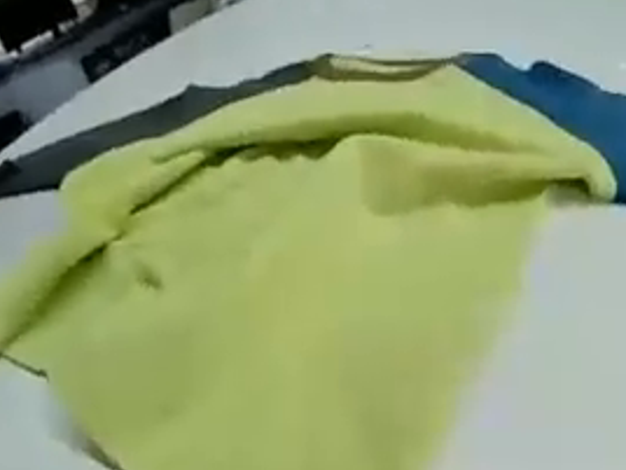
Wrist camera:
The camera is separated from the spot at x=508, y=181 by 21.6 centimeters.
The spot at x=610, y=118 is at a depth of 26.1 centimeters.
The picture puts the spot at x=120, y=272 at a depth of 23.8 centimeters.
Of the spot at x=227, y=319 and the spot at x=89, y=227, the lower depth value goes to the spot at x=227, y=319.
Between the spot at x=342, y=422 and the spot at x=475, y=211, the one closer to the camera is the spot at x=342, y=422.
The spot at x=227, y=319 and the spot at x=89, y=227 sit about 12.8 centimeters from each other.
